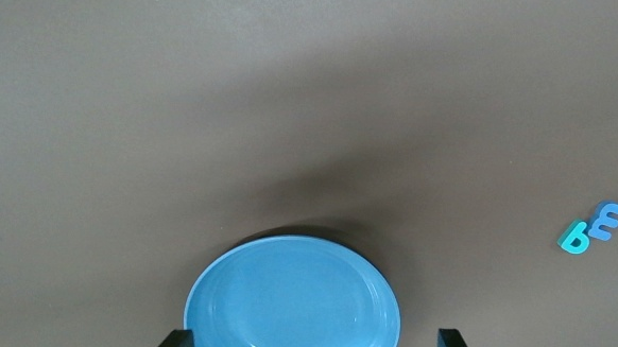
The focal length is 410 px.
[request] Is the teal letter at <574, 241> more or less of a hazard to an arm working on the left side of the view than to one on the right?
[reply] Less
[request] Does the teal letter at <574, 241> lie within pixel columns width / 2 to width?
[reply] Yes
